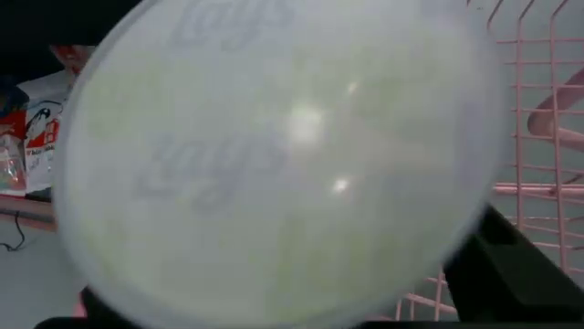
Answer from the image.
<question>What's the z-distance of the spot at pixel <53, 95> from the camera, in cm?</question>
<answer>About 56.5 centimetres.</answer>
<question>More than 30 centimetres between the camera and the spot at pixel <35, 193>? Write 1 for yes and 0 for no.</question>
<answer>1</answer>
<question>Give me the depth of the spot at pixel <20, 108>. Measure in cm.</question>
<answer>Somewhere near 59.9 centimetres.</answer>
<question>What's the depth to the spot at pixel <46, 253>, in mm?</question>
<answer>Estimated at 1184 millimetres.</answer>
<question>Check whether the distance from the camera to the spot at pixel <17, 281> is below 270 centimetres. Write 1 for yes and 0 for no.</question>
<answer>1</answer>
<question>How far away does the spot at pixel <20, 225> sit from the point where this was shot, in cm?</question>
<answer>128.6 centimetres from the camera.</answer>
